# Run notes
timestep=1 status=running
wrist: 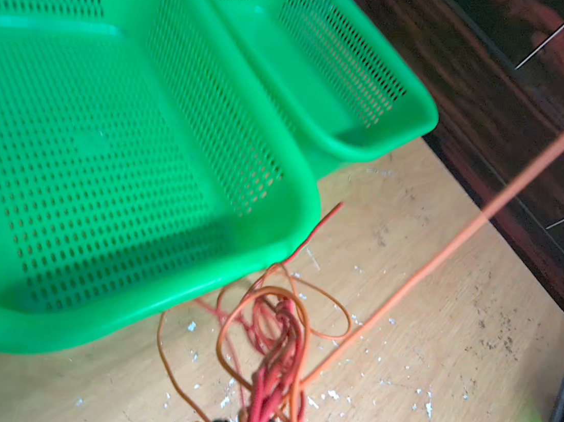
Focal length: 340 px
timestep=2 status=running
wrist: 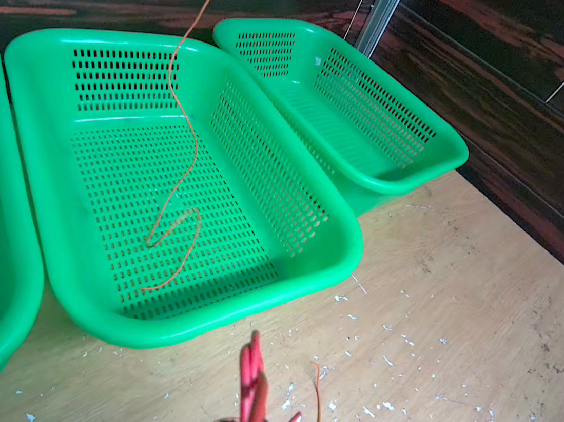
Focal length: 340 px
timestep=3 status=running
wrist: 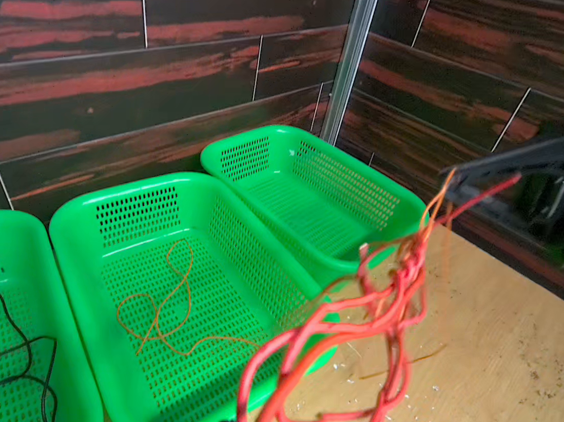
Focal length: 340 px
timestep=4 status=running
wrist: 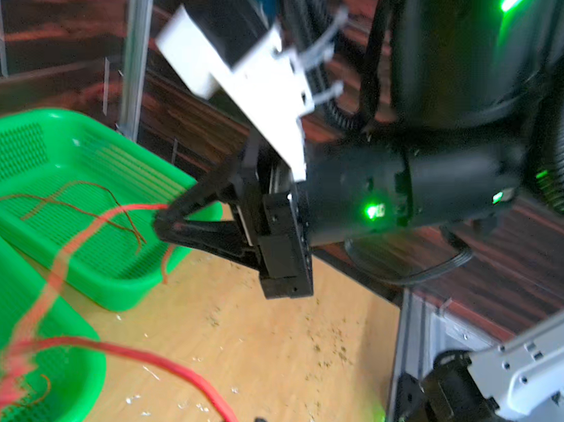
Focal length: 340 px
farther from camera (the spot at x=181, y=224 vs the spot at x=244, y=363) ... the spot at x=244, y=363
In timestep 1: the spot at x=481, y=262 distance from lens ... 55.7 cm
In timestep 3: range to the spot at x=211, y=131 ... 66.9 cm
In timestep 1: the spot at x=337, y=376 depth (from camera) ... 32.7 cm
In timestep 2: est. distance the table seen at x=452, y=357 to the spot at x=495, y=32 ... 54.5 cm
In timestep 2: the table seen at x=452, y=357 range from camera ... 41.0 cm
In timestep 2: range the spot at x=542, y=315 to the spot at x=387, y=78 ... 40.3 cm
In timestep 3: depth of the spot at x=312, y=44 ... 75.7 cm
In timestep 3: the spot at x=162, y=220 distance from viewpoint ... 57.2 cm
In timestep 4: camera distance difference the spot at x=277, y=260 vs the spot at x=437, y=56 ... 2.7 cm
